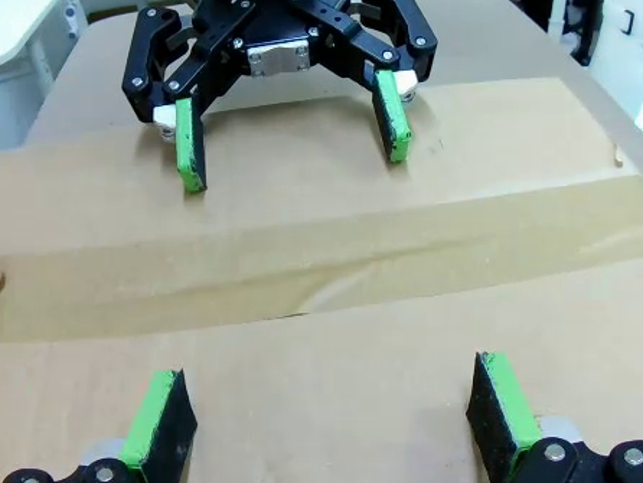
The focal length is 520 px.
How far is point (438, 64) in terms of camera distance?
0.509m

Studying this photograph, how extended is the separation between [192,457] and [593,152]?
21.9cm

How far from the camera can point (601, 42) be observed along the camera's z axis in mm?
619

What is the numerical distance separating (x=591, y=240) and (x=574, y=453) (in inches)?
4.72

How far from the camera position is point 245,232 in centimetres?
20.1

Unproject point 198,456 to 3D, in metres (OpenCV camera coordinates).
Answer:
(-0.035, 0.061, 0.137)

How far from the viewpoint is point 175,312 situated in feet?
0.576

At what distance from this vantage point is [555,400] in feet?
0.473

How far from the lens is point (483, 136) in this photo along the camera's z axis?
24.0 cm

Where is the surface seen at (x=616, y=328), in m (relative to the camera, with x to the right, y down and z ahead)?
(0.103, 0.030, 0.160)

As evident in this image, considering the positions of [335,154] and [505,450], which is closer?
[505,450]

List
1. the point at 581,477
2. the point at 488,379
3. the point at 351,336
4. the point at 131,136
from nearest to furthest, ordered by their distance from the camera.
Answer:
the point at 581,477
the point at 488,379
the point at 351,336
the point at 131,136

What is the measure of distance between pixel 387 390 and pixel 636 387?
0.083 meters

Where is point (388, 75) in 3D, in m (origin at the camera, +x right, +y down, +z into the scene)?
(0.030, -0.073, 0.220)

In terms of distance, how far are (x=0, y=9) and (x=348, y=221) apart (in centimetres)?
101.2

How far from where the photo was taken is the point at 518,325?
0.165m

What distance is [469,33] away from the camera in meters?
0.562

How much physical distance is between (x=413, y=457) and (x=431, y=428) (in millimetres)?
11

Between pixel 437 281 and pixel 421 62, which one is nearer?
pixel 437 281

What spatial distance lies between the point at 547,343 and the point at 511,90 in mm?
167

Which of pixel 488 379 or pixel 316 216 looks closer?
pixel 488 379

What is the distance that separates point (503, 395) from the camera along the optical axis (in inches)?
4.67

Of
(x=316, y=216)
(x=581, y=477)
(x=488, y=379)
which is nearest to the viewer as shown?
(x=581, y=477)
